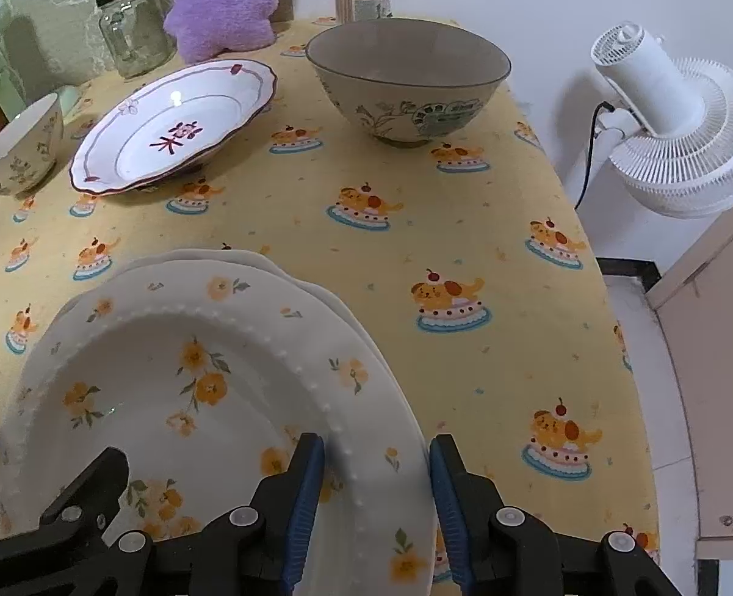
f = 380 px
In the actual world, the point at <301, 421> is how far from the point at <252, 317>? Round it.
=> 4cm.
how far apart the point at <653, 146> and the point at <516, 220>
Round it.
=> 39cm.
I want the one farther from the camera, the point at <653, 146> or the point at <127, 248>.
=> The point at <653, 146>.
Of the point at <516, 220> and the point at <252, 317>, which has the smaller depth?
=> The point at <252, 317>.
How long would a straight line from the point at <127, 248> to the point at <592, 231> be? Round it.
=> 105cm.
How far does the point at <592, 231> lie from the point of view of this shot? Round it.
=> 90cm.
